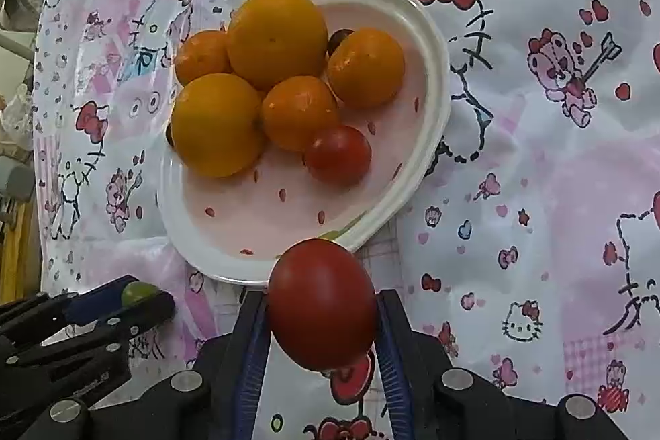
Input: Hauling the larger red tomato @ [322, 313] over to the green fruit @ [139, 291], which side of the larger red tomato @ [322, 313] is the trailing side, left or right?
Output: Right
Input: In this photo, which way should my eyes move to go from the larger red tomato @ [322, 313] to the green fruit @ [139, 291], left or right?
Output: Left
Input: If this scene were split into depth-ordered layers for compositing, would the layer for the larger red tomato @ [322, 313] sit below the layer for the green fruit @ [139, 291]?
Output: No
Input: A helper must lay a rope straight from the camera to one object. Which requires the shortest rope, the green fruit @ [139, 291] or the larger red tomato @ [322, 313]?
Output: The larger red tomato
